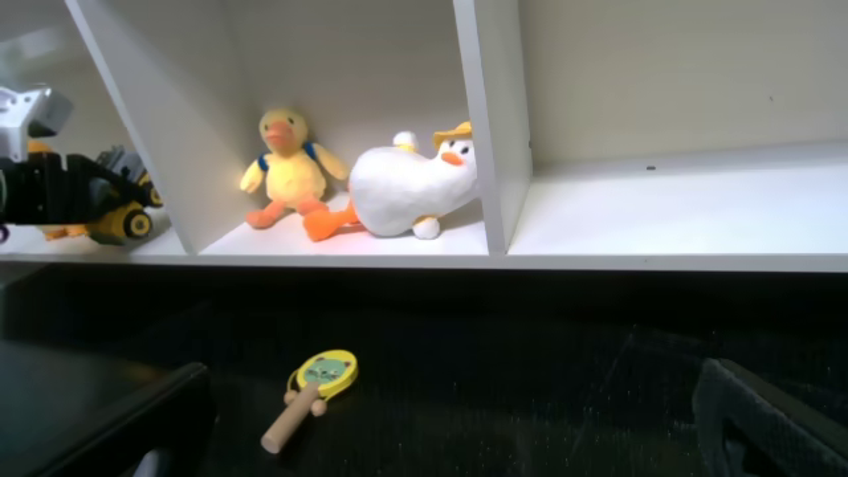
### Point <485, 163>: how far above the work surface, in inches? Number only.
6

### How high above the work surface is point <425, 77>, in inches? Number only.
8

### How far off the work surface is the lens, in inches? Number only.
10

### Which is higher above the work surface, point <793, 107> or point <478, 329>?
point <793, 107>

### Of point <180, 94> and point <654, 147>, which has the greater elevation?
point <180, 94>

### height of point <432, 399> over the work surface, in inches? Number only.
0

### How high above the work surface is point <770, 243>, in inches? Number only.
3

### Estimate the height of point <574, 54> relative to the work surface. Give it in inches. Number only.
8

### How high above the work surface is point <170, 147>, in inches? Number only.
7

